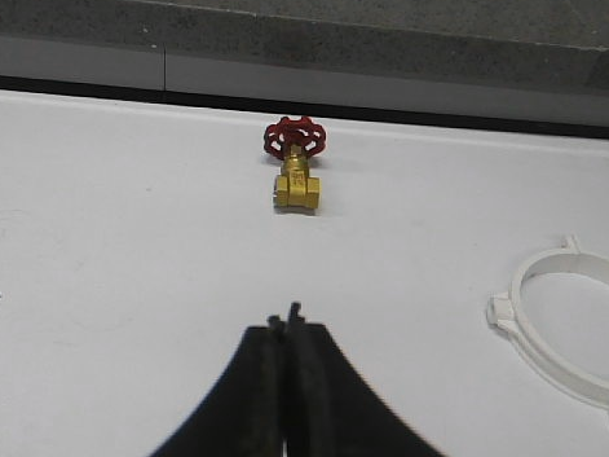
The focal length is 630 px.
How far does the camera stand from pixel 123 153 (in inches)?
20.49

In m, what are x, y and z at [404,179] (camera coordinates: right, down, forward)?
(0.085, -0.042, 0.545)

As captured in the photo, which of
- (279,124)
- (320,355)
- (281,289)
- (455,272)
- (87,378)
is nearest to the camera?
(320,355)

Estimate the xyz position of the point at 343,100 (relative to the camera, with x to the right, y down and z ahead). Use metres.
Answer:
(0.036, -0.119, 0.590)

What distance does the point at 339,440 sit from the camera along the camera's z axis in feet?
0.262

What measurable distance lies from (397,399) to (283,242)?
5.66 inches

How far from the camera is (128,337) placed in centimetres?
39.5

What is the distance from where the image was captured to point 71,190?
48.0 cm

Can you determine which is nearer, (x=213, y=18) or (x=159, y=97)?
(x=213, y=18)

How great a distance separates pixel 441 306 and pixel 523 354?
0.198ft

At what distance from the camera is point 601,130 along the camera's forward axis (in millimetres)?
631

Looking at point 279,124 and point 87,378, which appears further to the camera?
point 279,124

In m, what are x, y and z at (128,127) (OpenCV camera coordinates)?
(-0.153, -0.087, 0.545)

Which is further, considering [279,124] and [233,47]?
[233,47]

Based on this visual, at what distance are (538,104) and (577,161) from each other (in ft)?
0.210

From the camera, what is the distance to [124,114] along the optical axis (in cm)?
55.8

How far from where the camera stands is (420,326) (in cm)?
43.5

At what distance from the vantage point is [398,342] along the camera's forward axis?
0.422m

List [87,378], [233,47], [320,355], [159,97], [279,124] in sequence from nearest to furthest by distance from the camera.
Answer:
[320,355], [87,378], [279,124], [233,47], [159,97]

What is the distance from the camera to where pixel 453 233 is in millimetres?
505

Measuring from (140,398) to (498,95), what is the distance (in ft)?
1.360

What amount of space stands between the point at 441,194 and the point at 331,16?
0.576ft

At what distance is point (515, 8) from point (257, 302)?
369 mm
